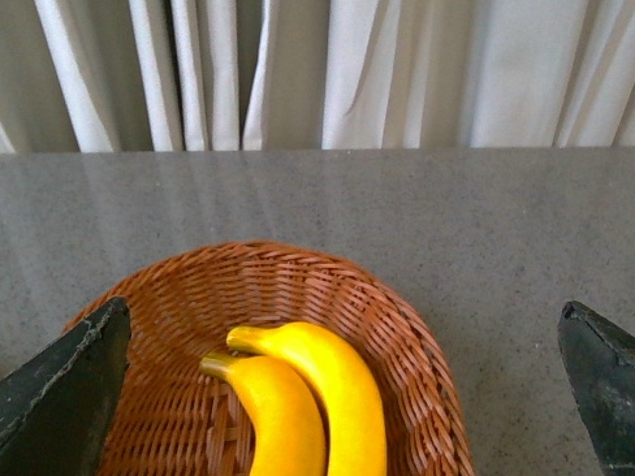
Gust hitting the apple basket at column 178, row 445 on its centre-facing side: would it move right or left in the photo?

left

Would the NumPy slice img[:, img.shape[1] // 2:] include the part of the apple basket at column 178, row 445?

no

